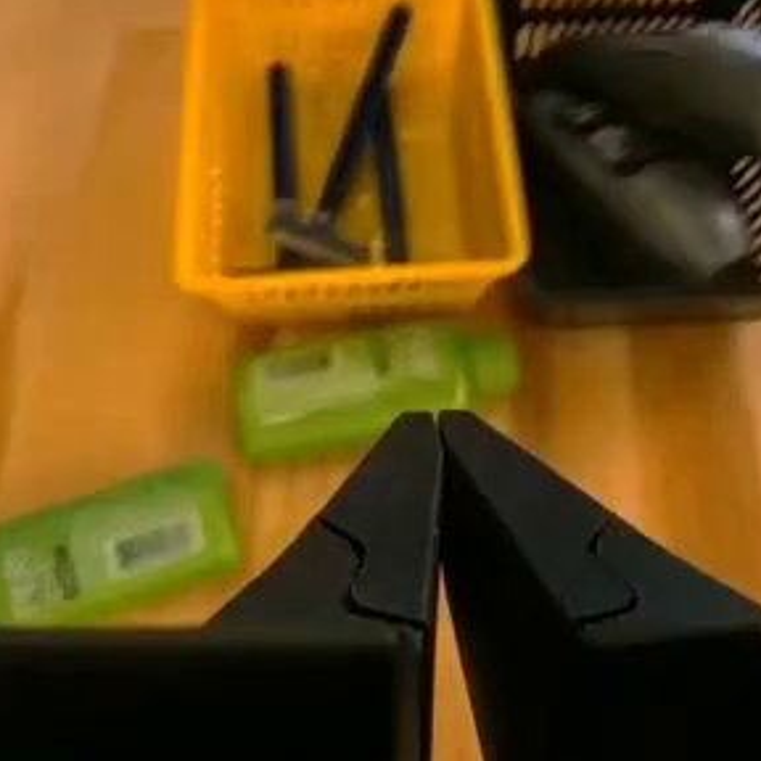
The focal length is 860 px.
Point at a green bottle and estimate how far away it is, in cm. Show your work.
Position in the image: (323, 389)
Edges: (236, 414), (516, 359)
Size in pixels = sqrt((516 - 236)^2 + (414 - 359)^2) = 285 px
Physical size: about 9.8 cm
Depth = focal length * physical size / size in pixels = 860 * 9.8 / 285 = 29.6 cm
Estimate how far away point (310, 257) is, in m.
0.329
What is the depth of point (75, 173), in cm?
36.5
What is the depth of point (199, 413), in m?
0.313
